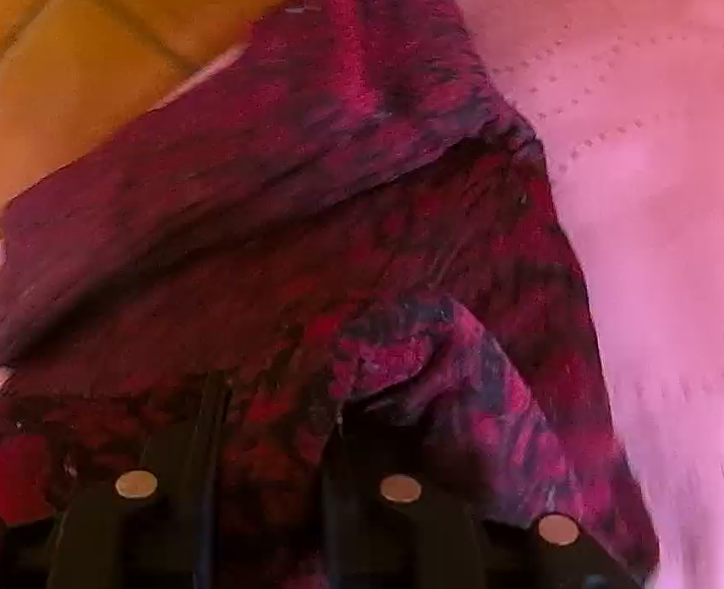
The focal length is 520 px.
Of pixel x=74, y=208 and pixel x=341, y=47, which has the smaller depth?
Pixel x=341, y=47.
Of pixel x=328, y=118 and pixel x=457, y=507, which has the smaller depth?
Pixel x=457, y=507.
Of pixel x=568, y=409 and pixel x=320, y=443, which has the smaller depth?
Pixel x=320, y=443.
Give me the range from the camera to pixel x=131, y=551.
Around 2.6 inches.
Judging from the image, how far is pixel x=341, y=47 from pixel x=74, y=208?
Roughly 8.6 inches in a straight line.
